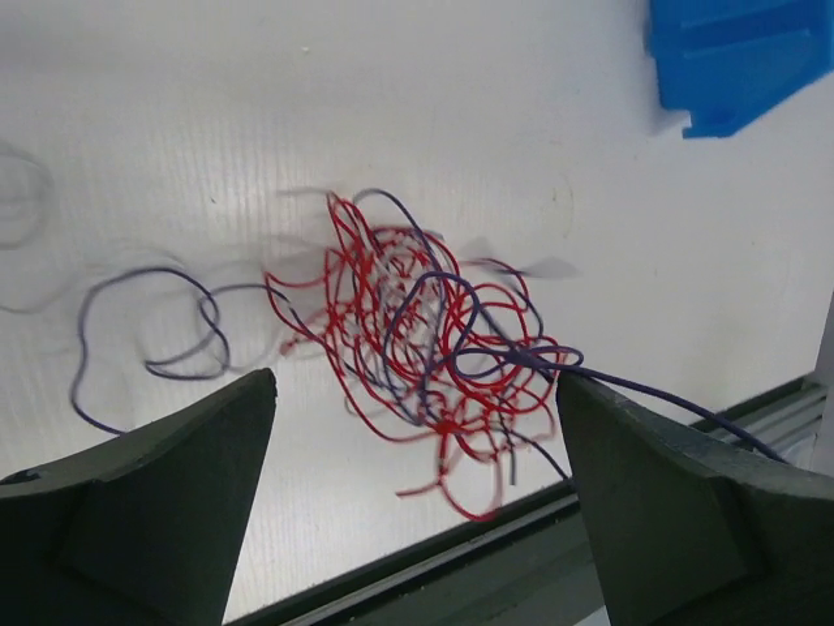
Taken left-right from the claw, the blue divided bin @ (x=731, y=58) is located 20 cm to the right.
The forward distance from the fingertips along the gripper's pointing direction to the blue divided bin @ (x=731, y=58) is 25 cm.
